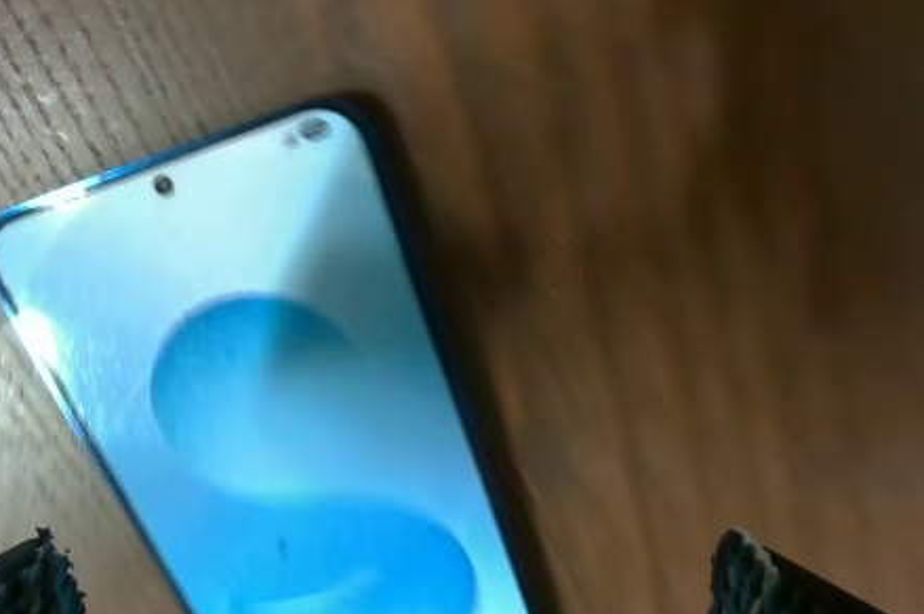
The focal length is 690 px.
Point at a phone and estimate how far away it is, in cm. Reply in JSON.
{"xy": [209, 278], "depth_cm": 12.8}
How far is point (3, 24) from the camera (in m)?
0.12
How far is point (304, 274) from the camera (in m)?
0.13
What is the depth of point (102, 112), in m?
0.12
